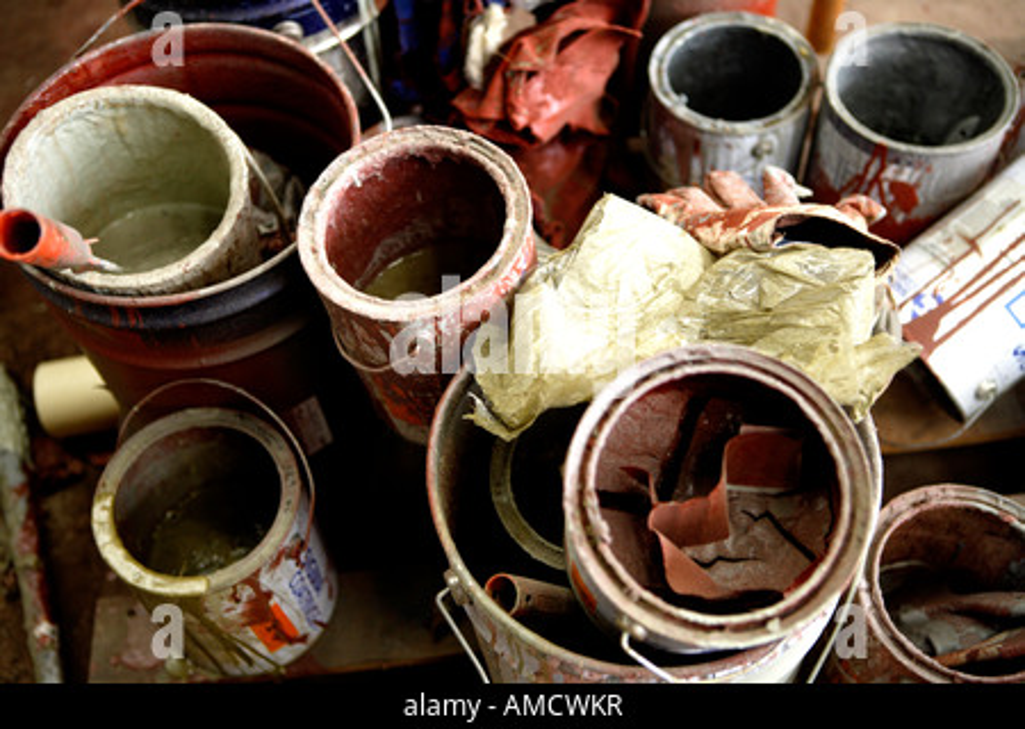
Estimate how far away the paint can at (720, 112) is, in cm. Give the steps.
Opposite edges: (754, 14), (755, 189)
Actual span ≈ 12.9 cm
Span in pixels = sqrt((755 - 754)^2 + (189 - 14)^2) = 175 px
Focal length ≈ 1050 px
Depth = focal length * actual span / span in pixels = 1050 * 12.9 / 175 = 77.4 cm
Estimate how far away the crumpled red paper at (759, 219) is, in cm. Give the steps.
Opposite edges: (640, 205), (887, 240)
Actual span ≈ 13.6 cm
Span in pixels = sqrt((887 - 640)^2 + (240 - 205)^2) = 249 px
Depth = focal length * actual span / span in pixels = 1050 * 13.6 / 249 = 57.3 cm
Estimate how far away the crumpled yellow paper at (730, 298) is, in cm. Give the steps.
Opposite edges: (474, 374), (917, 345)
Actual span ≈ 23.3 cm
Span in pixels = sqrt((917 - 474)^2 + (374 - 345)^2) = 444 px
Depth = focal length * actual span / span in pixels = 1050 * 23.3 / 444 = 55.1 cm
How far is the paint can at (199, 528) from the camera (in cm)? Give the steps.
Opposite edges: (214, 379), (214, 678)
Actual span ≈ 19.7 cm
Span in pixels = 678 - 379 = 299 px
Depth = focal length * actual span / span in pixels = 1050 * 19.7 / 299 = 69.2 cm
